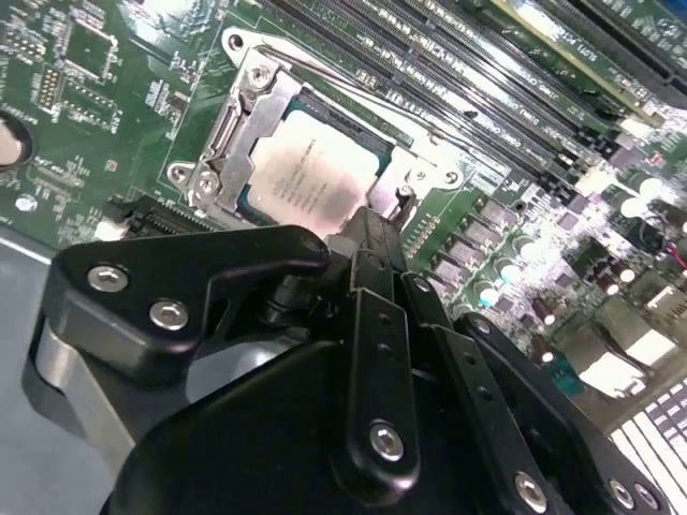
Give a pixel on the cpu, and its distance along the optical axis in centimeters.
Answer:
(311, 176), 16.5 centimeters

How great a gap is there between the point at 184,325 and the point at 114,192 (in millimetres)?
134

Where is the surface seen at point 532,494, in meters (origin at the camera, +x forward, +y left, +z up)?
(0.067, -0.030, -0.038)

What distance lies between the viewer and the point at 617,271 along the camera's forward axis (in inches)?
7.03

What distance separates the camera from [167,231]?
0.183 meters

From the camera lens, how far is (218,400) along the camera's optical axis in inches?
2.63

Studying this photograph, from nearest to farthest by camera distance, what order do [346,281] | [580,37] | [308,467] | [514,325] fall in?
[308,467]
[346,281]
[580,37]
[514,325]

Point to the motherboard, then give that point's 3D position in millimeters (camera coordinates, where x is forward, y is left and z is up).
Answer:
(86, 98), at (161, 98, 60)

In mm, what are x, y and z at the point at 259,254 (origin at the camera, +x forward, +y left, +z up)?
(100, 19, 0)

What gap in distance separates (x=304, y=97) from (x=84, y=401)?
12.1cm

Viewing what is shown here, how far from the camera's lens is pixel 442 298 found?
0.199m

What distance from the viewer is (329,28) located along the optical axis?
0.470 ft

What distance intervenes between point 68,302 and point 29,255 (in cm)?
15.1

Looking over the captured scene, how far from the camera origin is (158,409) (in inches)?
2.68

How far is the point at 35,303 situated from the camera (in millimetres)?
170

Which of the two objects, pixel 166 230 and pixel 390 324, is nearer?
pixel 390 324

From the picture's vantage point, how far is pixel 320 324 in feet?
0.377

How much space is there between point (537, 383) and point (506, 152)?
0.307ft

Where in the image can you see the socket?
(231, 141)

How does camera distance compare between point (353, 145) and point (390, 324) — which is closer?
point (390, 324)
